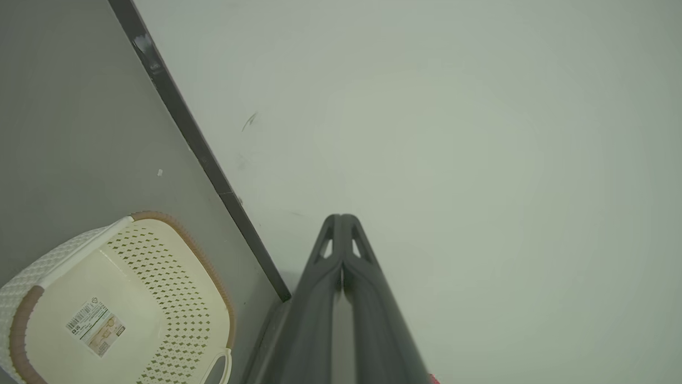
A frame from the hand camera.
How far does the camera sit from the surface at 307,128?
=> 56 centimetres
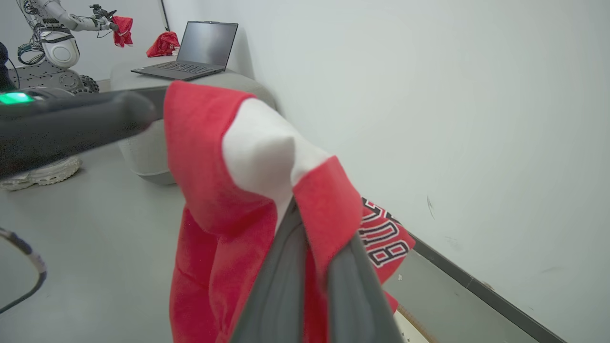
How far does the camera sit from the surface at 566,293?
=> 37 centimetres
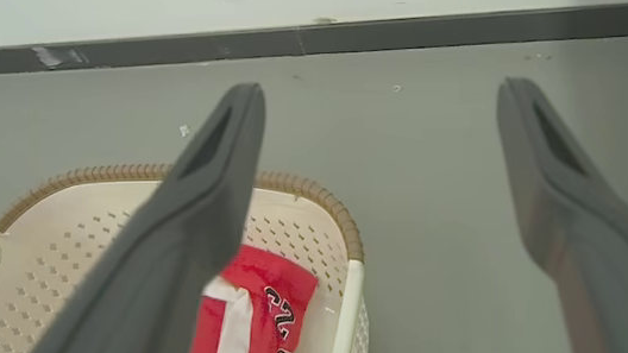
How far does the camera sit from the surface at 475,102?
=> 60 centimetres
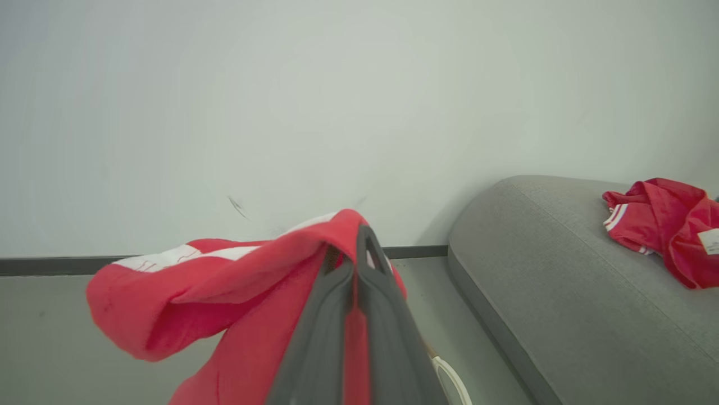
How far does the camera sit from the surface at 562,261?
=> 45 centimetres
